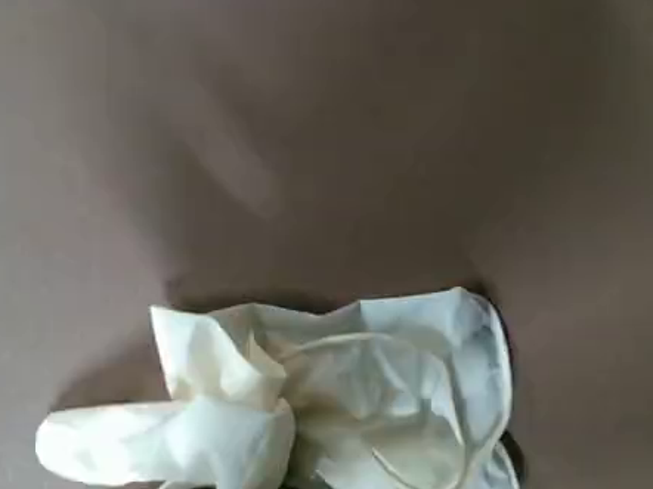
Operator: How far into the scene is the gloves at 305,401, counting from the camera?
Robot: Maybe 14.4 cm.
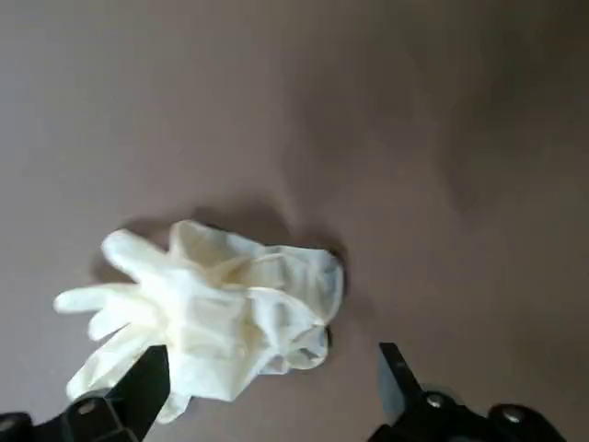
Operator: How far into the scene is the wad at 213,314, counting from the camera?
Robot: Maybe 19.0 cm.
